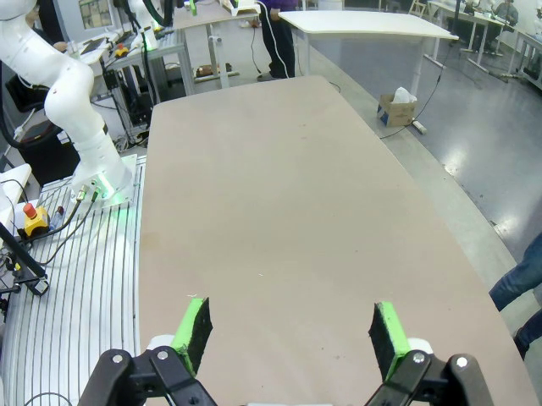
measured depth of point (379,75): 120.6 in
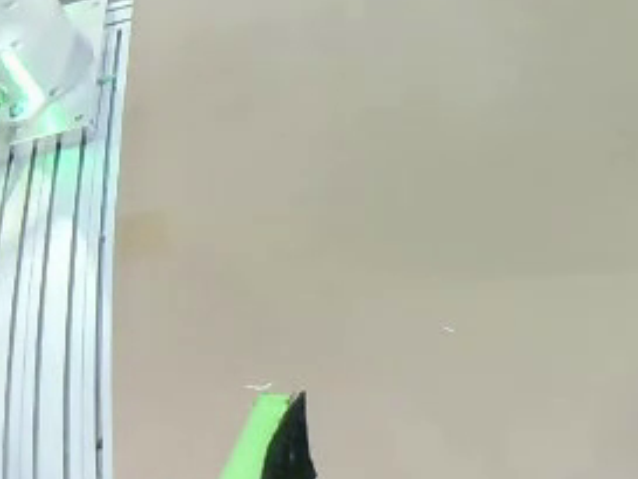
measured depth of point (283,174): 24.3 in
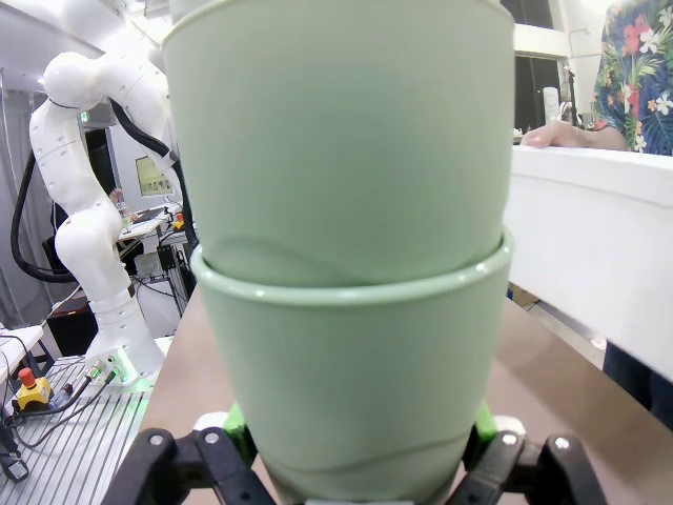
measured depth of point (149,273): 101.5 in
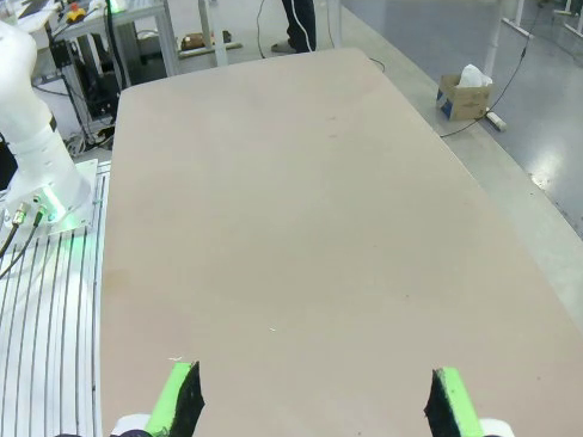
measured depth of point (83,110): 97.1 in
